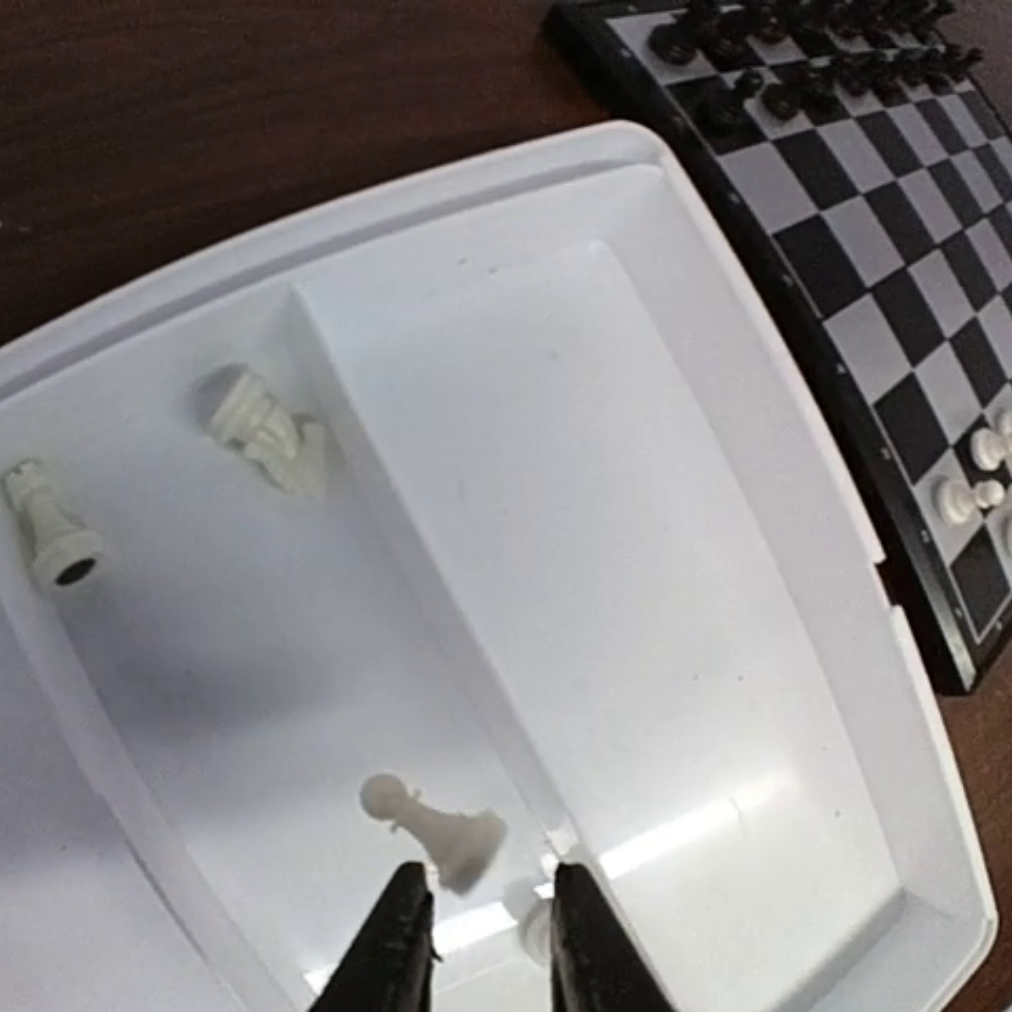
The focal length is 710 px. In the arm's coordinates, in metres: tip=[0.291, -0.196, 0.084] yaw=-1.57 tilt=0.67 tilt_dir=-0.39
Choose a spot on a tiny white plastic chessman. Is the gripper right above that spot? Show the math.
Tiny white plastic chessman: pixel (460, 842)
Spot straight below the gripper: (410, 805)
Gap right in the image ≈ 0.012 m
Gap up in the image ≈ -0.010 m
Image right, in the arm's axes = (cos(yaw), sin(yaw)) = (cos(-1.57), sin(-1.57)) = (0.001, -1.000)
Image up, in the arm's axes = (-sin(yaw), cos(yaw)) = (1.000, 0.001)
Move = gap right * image right + gap up * image up = 0.012 * (0.001, -1.000) + (-0.010) * (1.000, 0.001) = (-0.010, -0.012) m
New position = tip + move = (0.291, -0.196) + (-0.010, -0.012) = (0.281, -0.208) m
Length of the move = sqrt((-0.010)^2 + (-0.012)^2) = 0.016 m
Lined up (within 0.02 m)? 0.016 < 0.02, so yes
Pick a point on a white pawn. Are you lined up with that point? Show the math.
White pawn: pixel (958, 500)
Spot straight below the gripper: (410, 805)
Gap right in the image ≈ 0.181 m
Gap up in the image ≈ 0.083 m
Image right, in the arm's axes = (cos(yaw), sin(yaw)) = (cos(-1.57), sin(-1.57)) = (0.001, -1.000)
Image up, in the arm's axes = (-sin(yaw), cos(yaw)) = (1.000, 0.001)
Move = gap right * image right + gap up * image up = 0.181 * (0.001, -1.000) + 0.083 * (1.000, 0.001) = (0.083, -0.181) m
New position = tip + move = (0.291, -0.196) + (0.083, -0.181) = (0.374, -0.377) m
Length of the move = sqrt(0.083^2 + (-0.181)^2) = 0.199 m
Lined up (within 0.02 m)? 0.199 >= 0.02, so no
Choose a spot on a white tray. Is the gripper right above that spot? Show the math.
White tray: pixel (578, 599)
Spot straight below the gripper: (410, 805)
Gap right in the image ≈ 0.044 m
Gap up in the image ≈ 0.050 m
Image right, in the arm's axes = (cos(yaw), sin(yaw)) = (cos(-1.57), sin(-1.57)) = (0.001, -1.000)
Image up, in the arm's axes = (-sin(yaw), cos(yaw)) = (1.000, 0.001)
Move = gap right * image right + gap up * image up = 0.044 * (0.001, -1.000) + 0.050 * (1.000, 0.001) = (0.050, -0.044) m
New position = tip + move = (0.291, -0.196) + (0.050, -0.044) = (0.341, -0.240) m
Length of the move = sqrt(0.050^2 + (-0.044)^2) = 0.067 m
Lined up (within 0.02 m)? 0.067 >= 0.02, so no
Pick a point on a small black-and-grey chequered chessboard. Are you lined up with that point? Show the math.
Small black-and-grey chequered chessboard: pixel (897, 232)
Spot straight below the gripper: (410, 805)
Gap right in the image ≈ 0.180 m
Gap up in the image ≈ 0.190 m
Image right, in the arm's axes = (cos(yaw), sin(yaw)) = (cos(-1.57), sin(-1.57)) = (0.001, -1.000)
Image up, in the arm's axes = (-sin(yaw), cos(yaw)) = (1.000, 0.001)
Move = gap right * image right + gap up * image up = 0.180 * (0.001, -1.000) + 0.190 * (1.000, 0.001) = (0.190, -0.180) m
New position = tip + move = (0.291, -0.196) + (0.190, -0.180) = (0.481, -0.376) m
Length of the move = sqrt(0.190^2 + (-0.180)^2) = 0.262 m
Lined up (within 0.02 m)? 0.262 >= 0.02, so no
